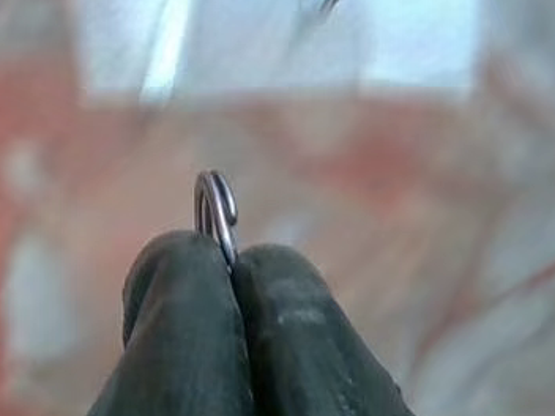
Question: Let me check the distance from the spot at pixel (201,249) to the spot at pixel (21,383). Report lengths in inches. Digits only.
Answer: 4.0

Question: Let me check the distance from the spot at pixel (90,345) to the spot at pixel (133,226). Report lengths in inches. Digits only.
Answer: 1.4

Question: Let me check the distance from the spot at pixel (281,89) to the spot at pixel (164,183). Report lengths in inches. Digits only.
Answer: 1.5

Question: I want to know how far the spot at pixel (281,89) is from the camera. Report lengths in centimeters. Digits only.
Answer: 16.4

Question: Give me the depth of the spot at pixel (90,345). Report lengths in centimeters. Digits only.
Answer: 16.3

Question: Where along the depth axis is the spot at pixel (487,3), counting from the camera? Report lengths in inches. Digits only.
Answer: 7.1

